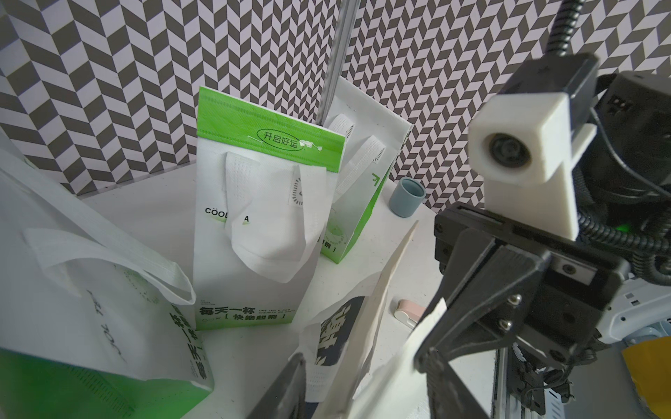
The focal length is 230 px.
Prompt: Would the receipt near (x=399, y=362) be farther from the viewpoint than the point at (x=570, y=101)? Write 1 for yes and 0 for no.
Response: 1

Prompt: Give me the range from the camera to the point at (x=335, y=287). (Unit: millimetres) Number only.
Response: 418

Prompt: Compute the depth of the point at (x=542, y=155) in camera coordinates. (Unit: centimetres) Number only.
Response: 9.5

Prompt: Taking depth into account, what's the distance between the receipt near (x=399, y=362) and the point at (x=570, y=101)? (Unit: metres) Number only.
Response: 0.126

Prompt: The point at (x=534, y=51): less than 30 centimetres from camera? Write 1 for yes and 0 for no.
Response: 0

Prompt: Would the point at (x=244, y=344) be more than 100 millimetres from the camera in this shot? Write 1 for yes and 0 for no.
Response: 1

